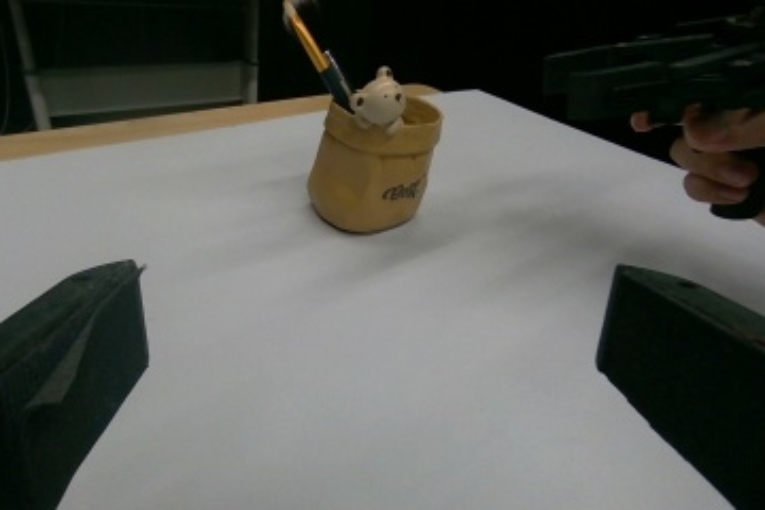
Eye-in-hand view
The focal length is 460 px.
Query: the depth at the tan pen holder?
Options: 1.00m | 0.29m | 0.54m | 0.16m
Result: 0.29m
